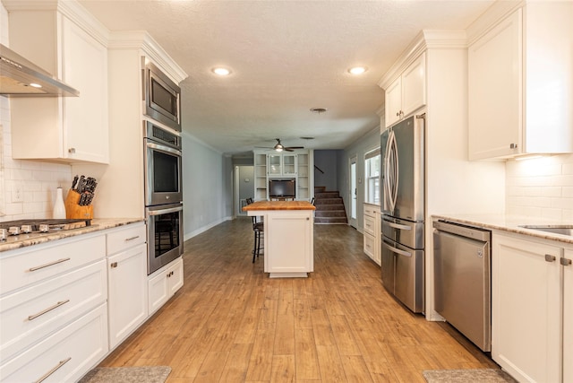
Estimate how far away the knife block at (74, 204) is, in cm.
214.1
